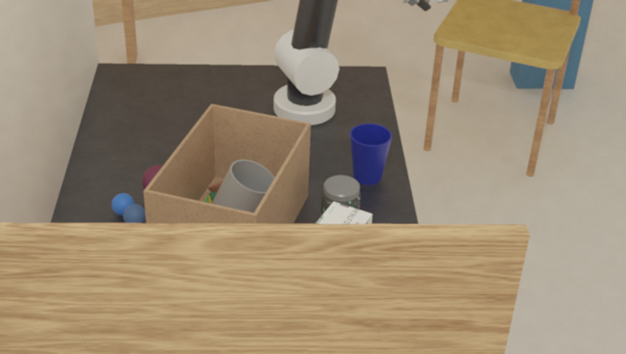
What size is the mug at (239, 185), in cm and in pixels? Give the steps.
Actual size ≈ 7.5 cm
Opposite edges: (224, 178), (263, 197)
Size in pixels = √((263 − 224)² + (197 − 178)²) = 43 px
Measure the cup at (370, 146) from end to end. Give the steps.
Actual size ≈ 12.2 cm
Opposite edges: (370, 124), (370, 184)
Size in pixels = 184 − 124 = 60 px
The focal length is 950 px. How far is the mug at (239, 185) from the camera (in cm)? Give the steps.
Depth = focal length × actual size ÷ size in pixels = 950 × 7.5 ÷ 43 = 165.7 cm
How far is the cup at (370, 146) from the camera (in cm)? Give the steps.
Depth = focal length × actual size ÷ size in pixels = 950 × 12.2 ÷ 60 = 193.2 cm
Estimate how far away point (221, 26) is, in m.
4.24
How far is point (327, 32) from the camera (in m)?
2.01
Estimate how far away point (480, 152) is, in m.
3.49
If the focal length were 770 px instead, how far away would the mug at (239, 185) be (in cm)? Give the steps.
Depth = focal length × actual size ÷ size in pixels = 770 × 7.5 ÷ 43 = 134.3 cm
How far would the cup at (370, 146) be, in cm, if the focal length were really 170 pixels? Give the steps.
Depth = focal length × actual size ÷ size in pixels = 170 × 12.2 ÷ 60 = 34.6 cm
